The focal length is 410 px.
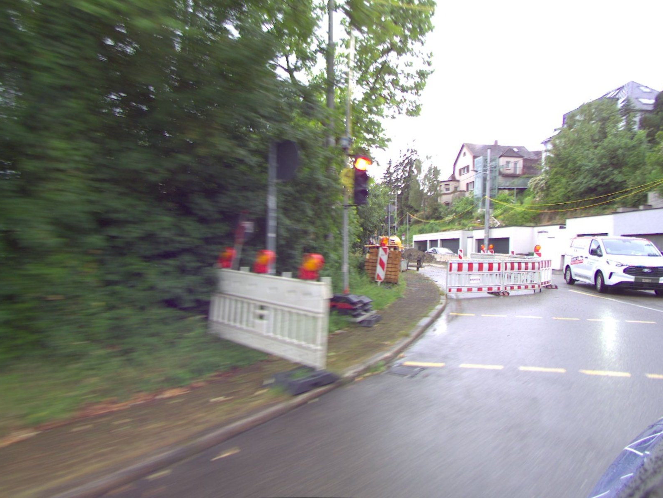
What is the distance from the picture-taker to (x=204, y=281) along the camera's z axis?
570cm

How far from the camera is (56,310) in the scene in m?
4.16

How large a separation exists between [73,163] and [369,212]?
1474cm

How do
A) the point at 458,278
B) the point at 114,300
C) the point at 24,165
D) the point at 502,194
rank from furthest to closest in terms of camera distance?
the point at 502,194 > the point at 458,278 > the point at 114,300 > the point at 24,165

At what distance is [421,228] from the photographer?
60.5m

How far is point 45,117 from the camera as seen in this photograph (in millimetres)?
4256

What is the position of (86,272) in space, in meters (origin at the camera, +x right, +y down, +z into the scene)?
(-2.74, 0.25, 4.46)

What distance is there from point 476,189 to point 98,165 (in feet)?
191

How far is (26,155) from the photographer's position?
4303mm

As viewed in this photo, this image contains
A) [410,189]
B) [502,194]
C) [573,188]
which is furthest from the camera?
[410,189]

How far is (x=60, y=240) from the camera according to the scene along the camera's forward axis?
14.1 ft

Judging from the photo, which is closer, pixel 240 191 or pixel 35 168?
pixel 35 168

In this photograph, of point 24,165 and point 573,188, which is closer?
point 24,165

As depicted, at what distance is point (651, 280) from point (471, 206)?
42.8 m

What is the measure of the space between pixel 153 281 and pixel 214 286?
1.05 metres

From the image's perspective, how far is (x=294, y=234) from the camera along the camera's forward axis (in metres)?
8.07

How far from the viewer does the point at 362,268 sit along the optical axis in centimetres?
1329

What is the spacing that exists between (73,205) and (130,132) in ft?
5.12

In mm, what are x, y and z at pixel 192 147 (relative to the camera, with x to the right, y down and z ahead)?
(-1665, -1161, 4816)

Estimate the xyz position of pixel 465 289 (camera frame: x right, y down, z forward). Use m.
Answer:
(3.99, 1.16, 12.52)

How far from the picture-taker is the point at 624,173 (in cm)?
3393

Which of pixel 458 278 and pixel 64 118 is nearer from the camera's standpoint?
pixel 64 118

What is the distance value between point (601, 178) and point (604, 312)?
3086 cm
